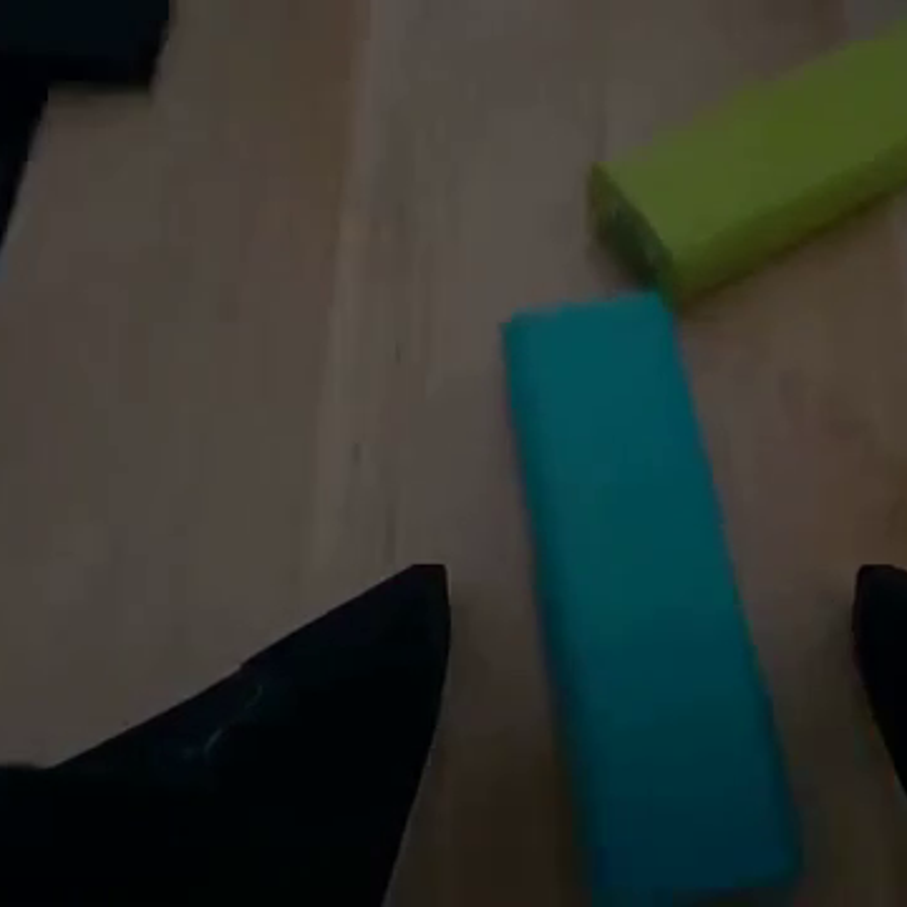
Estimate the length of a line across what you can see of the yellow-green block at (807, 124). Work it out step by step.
Real span ≈ 2.6 cm
Edge pixels: (781, 74), (855, 214)
Apparent span = √((855 - 781)² + (214 - 74)²) = 158 px
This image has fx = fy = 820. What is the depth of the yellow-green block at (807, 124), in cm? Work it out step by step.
Distance from the camera = focal length × real span / apparent span = 820 × 2.6 / 158 = 13.5 cm
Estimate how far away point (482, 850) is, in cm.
9.9
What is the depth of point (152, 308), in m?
0.13
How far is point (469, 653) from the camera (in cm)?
10.8
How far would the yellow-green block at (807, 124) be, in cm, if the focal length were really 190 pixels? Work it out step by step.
Distance from the camera = focal length × real span / apparent span = 190 × 2.6 / 158 = 3.1 cm
